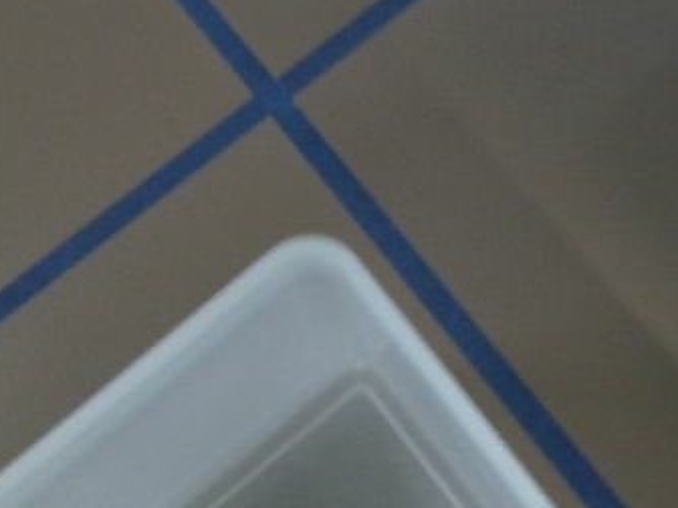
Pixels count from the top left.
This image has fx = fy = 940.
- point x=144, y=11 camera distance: 36.3 cm
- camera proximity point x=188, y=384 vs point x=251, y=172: Point x=188, y=384
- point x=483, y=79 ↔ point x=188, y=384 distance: 16.3 cm
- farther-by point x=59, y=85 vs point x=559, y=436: 6.3 cm
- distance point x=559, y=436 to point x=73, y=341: 16.8 cm
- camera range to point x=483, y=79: 33.5 cm
